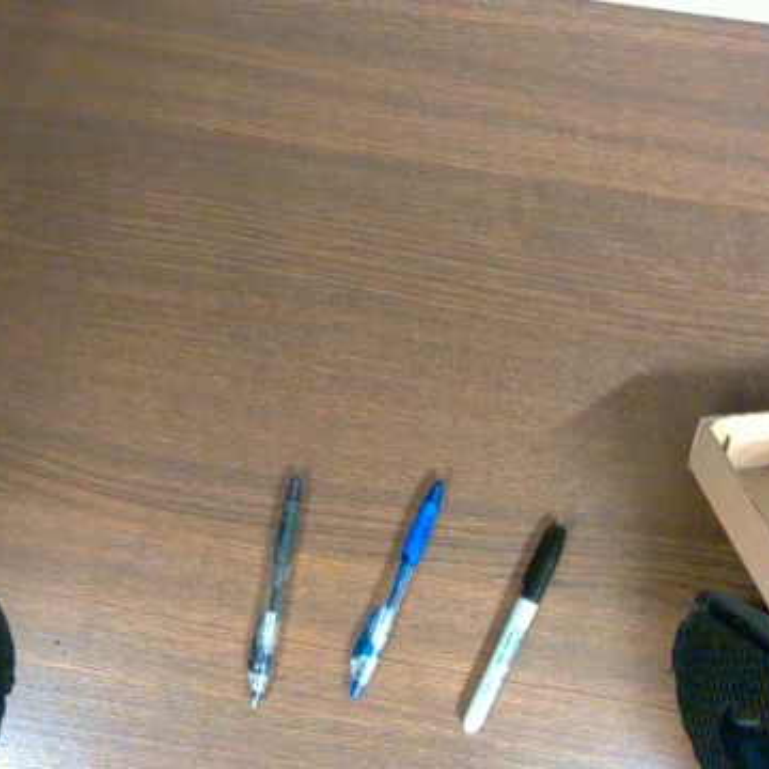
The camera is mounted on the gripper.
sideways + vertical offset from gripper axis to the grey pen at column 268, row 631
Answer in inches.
Move the gripper 2.1 inches left and 10.1 inches down.
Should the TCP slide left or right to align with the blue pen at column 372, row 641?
Right for the blue pen at column 372, row 641.
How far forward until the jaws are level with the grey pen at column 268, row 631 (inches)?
I'd say 9.9 inches.
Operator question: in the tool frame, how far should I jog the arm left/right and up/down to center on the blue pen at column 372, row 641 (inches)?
It's 0.5 inches right and 10.2 inches down.
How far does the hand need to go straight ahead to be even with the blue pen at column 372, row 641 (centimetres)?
About 24.6 centimetres.
